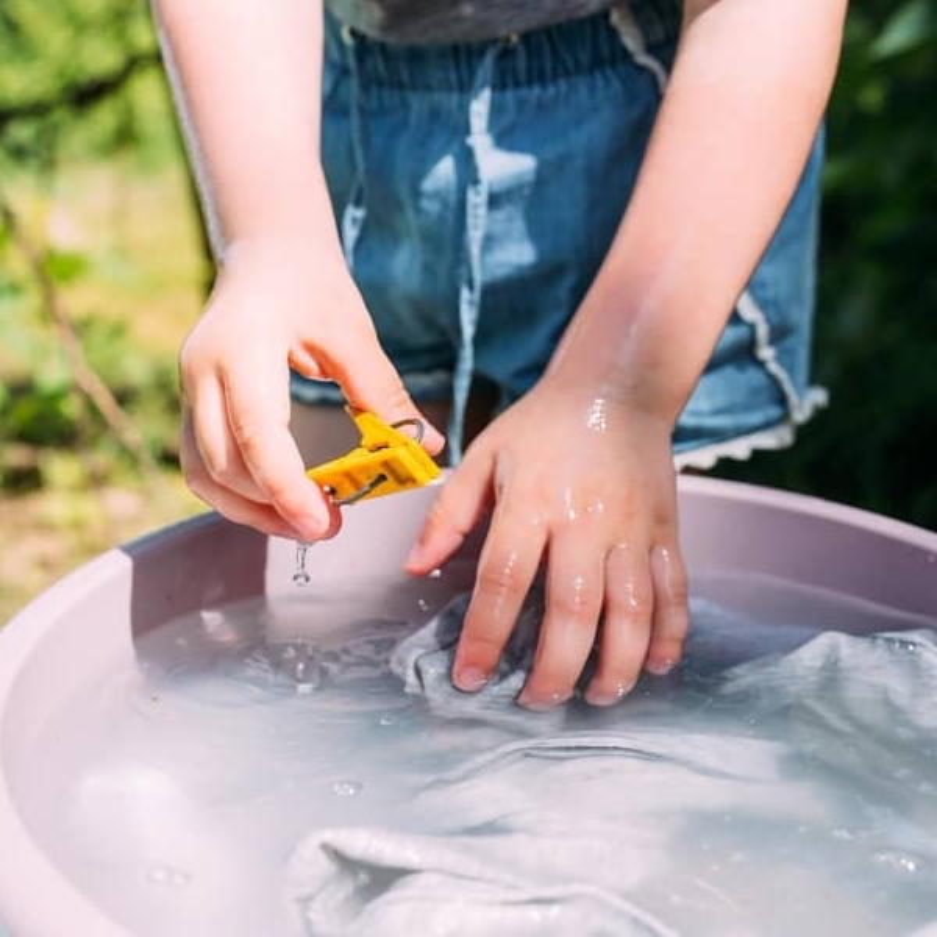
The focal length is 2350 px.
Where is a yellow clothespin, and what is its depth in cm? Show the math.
Location: (377, 463)
Edges: (316, 483), (422, 447)
Apparent span = √((422 − 316)² + (483 − 447)²) = 112 px
True span ≈ 4.6 cm
Depth = focal length × true span / apparent span = 2350 × 4.6 / 112 = 96.5 cm
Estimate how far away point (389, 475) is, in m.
0.961
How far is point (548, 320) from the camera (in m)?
1.225
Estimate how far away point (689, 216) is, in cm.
105.1
